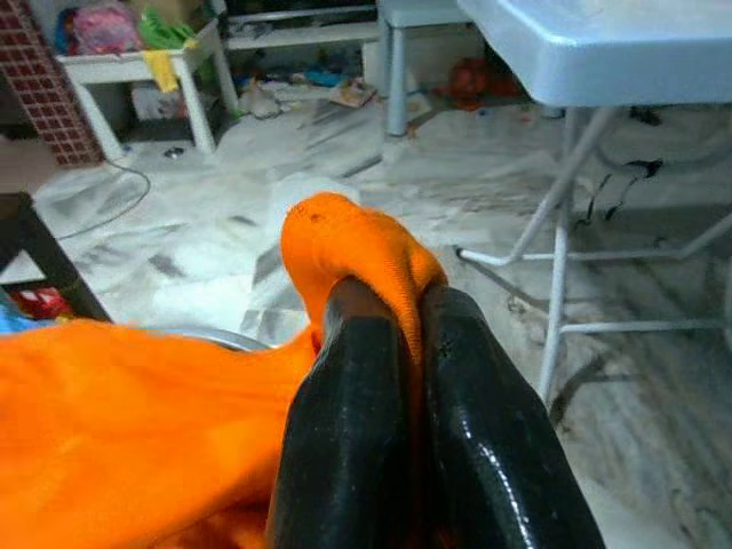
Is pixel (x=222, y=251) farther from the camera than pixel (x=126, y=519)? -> yes
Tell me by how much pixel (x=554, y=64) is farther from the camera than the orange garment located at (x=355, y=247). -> 25.3 centimetres
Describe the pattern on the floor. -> The floor has a marble-like pattern of grey streaks on a pale background.
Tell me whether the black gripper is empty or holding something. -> The gripper is holding part of an orange cloth between its jaws.
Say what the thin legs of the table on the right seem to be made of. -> Painted metal tubing
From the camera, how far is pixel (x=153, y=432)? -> 12.5 centimetres
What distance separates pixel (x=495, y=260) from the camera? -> 113.2 centimetres
